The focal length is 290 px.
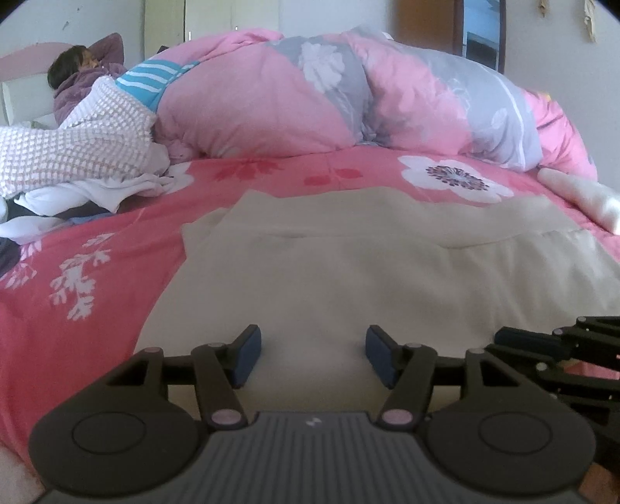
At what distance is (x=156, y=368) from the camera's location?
0.079 metres

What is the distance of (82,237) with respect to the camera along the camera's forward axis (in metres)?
0.285

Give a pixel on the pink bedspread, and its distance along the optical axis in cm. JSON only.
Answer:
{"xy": [78, 310], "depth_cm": 18.5}

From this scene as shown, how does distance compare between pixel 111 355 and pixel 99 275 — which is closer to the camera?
pixel 111 355

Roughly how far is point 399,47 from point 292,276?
653 millimetres

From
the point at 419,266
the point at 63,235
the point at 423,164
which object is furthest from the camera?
the point at 423,164

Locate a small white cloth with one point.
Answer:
[581,198]

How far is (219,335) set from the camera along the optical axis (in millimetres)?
157

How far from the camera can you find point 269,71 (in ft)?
1.525

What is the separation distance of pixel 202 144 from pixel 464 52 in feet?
9.435

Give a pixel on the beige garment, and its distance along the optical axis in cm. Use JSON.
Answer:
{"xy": [388, 271], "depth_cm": 20.0}

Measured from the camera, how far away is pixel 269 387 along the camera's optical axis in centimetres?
13.5

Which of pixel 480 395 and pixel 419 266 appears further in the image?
pixel 419 266

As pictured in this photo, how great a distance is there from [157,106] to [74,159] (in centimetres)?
22.2

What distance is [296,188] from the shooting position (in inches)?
16.76

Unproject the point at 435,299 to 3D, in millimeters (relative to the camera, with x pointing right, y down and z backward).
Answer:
(84, 22, -184)

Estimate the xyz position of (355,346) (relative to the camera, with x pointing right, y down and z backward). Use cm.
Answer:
(2.5, 4.4, -15.6)

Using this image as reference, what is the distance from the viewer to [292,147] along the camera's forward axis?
20.74 inches

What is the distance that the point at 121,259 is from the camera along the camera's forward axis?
0.810 ft

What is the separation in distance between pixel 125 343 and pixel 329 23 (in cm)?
269.5
